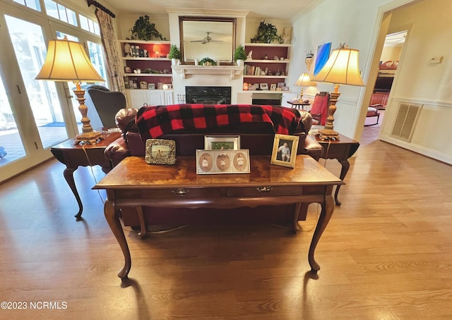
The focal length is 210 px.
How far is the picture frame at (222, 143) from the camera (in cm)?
120.9
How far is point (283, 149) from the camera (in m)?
1.210
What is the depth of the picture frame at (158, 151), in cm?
122.6
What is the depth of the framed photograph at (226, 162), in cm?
113.3
